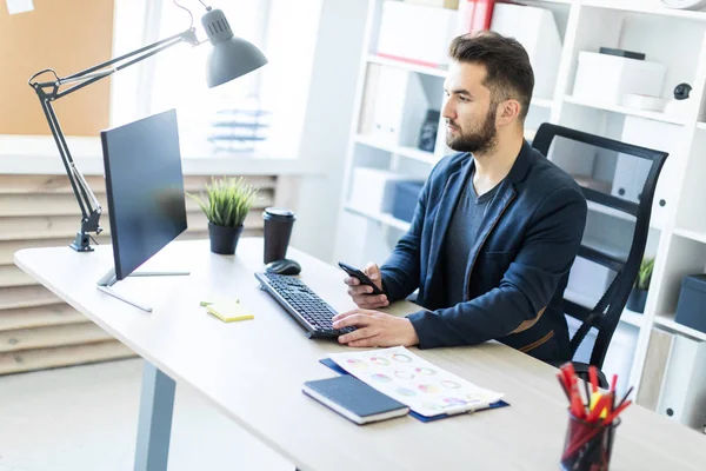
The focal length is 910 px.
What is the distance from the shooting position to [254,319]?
6.57ft

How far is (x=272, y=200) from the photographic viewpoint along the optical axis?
3951 millimetres

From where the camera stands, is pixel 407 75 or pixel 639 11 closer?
pixel 639 11

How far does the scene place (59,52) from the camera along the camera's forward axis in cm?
327

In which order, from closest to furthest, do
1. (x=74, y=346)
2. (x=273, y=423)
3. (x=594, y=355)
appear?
(x=273, y=423) → (x=594, y=355) → (x=74, y=346)

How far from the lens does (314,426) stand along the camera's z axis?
152 cm

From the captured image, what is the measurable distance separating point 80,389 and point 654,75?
2.29m

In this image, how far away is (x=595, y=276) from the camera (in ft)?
7.64

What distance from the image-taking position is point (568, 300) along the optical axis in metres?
2.36

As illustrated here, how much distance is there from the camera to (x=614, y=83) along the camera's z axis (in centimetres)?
304

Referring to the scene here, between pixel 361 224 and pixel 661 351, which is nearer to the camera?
pixel 661 351

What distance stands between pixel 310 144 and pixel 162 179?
1834mm

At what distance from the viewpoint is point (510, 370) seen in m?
1.91

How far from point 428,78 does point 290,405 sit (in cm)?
248

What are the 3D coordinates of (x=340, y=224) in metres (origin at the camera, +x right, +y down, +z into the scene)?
(-0.05, -0.05, 4.04)

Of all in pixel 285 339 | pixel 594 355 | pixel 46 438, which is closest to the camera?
pixel 285 339

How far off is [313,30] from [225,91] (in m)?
0.46

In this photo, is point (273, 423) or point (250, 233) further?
point (250, 233)

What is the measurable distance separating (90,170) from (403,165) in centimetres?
145

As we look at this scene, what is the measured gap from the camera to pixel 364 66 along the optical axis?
3850 millimetres

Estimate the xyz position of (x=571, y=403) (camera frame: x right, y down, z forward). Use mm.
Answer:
(340, 261, 1425)

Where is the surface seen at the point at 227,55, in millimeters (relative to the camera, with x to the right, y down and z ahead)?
(-299, -428, 2182)

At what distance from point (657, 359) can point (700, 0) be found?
1142mm
